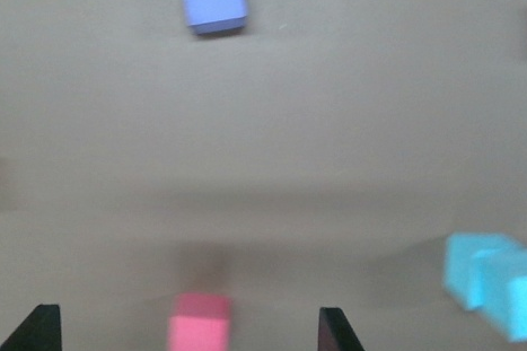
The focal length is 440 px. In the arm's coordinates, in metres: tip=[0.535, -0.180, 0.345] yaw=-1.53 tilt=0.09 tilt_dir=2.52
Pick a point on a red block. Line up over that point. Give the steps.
Red block: pixel (198, 330)
Going straight down, the gripper lands at: (226, 157)
Offset right in the picture ≈ -0.031 m
Offset up in the picture ≈ -0.180 m
Picture right, in the arm's axes = (cos(yaw), sin(yaw)) = (cos(-1.53), sin(-1.53)) = (0.041, -0.999)
Picture up, in the arm's axes = (-sin(yaw), cos(yaw)) = (0.999, 0.041)
Move = offset right * picture right + offset up * picture up = -0.031 * (0.041, -0.999) + (-0.180) * (0.999, 0.041) = (-0.181, 0.024) m
New position = tip + move = (0.535, -0.180) + (-0.181, 0.024) = (0.354, -0.156) m
Length of the move = sqrt((-0.181)^2 + 0.024^2) = 0.183 m
Lined up before the move (within 0.02 m)? 0.183 >= 0.02, so no
